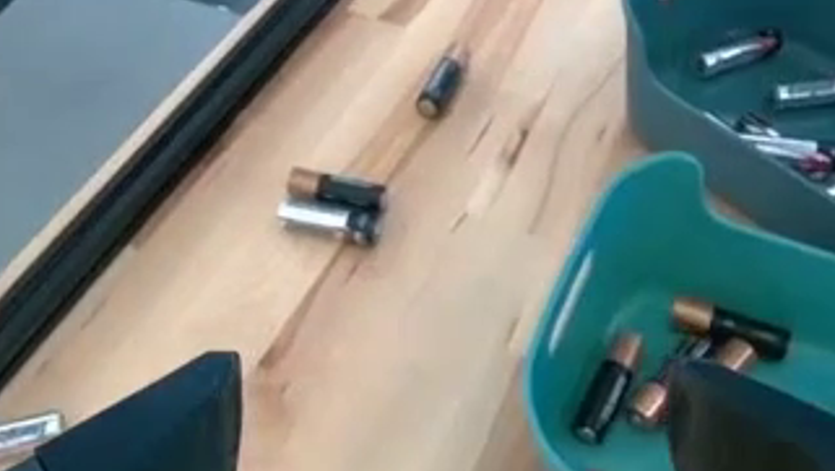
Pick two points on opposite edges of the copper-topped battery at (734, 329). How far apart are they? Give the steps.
Real size ≈ 4.8 cm
Opposite edges: (671, 308), (787, 347)
Size in the image = √((787 − 671)² + (347 − 308)²) = 122 px
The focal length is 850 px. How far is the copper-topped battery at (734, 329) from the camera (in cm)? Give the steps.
Depth = focal length × real size ÷ size in the image = 850 × 4.8 ÷ 122 = 33.4 cm
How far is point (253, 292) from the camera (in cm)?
39.3
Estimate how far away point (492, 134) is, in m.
0.443
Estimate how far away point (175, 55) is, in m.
1.814
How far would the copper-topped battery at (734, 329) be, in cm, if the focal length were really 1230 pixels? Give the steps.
Depth = focal length × real size ÷ size in the image = 1230 × 4.8 ÷ 122 = 48.4 cm
